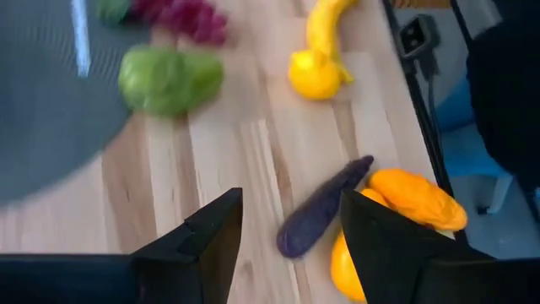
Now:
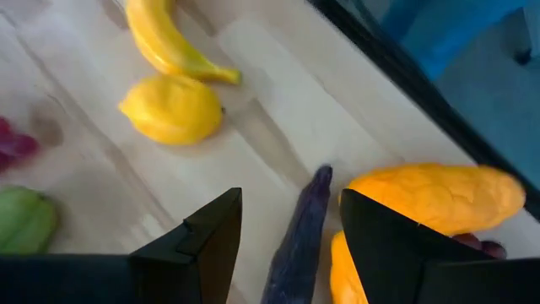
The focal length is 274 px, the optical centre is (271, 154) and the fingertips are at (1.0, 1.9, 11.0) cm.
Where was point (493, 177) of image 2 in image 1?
[456, 204]
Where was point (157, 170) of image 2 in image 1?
[281, 100]
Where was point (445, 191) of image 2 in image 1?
[433, 196]
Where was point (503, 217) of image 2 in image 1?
[452, 226]
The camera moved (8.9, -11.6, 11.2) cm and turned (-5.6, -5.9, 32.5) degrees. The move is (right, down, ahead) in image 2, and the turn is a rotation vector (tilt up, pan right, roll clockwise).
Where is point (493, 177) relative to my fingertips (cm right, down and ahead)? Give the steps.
Same point in image 1: (456, 204)
Lens distortion: small
Without the rotation = (456, 204) rotated by (5.6, 5.9, -32.5) degrees = (490, 57)
Parallax in y = 57 − 177 = -120 px
Pixels from centre = 57 − 154 = -97 px
Depth = (focal length × move down − pixels from centre × move ahead) ÷ parallax = (274 × (-11.6) − (-97) × 11.2) ÷ (-120) = (-3178.4 − (-1086.4)) ÷ (-120) = -2092 ÷ (-120) = 17.4 cm
Right of the camera ≈ 14.3 cm
Down from the camera ≈ 1.5 cm
From the fingertips = (right, down, depth) − fingertips = (14.3, 1.5, 17.4) − (1.0, 1.9, 11.0) = (13.3, -0.4, 6.4) cm
Would closing now pinch that exact spot? no
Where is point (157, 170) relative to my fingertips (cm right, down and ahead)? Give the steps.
Same point in image 1: (281, 100)
Lens distortion: small
Without the rotation = (281, 100) rotated by (5.6, 5.9, -32.5) degrees = (269, 68)
Parallax in x = 269 − 157 = 112 px
Pixels from centre = 269 − 271 = -2 px
Depth = (focal length × move right − pixels from centre × move ahead) ÷ parallax = (274 × 8.9 − (-2) × 11.2) ÷ 112 = (2438.6 − (-22.4)) ÷ 112 = 2461 ÷ 112 = 22.0 cm
Right of the camera = (x − centre x) × depth ÷ focal length = (157 − 271) × 22.0 ÷ 274 = -9.2 cm
Down from the camera = (y − centre y) × depth ÷ focal length = (170 − 154) × 22.0 ÷ 274 = 1.3 cm
From the fingertips = (right, down, depth) − fingertips = (-9.2, 1.3, 22.0) − (1.0, 1.9, 11.0) = (-10.2, -0.6, 11.0) cm
Would closing now pinch that exact spot? no
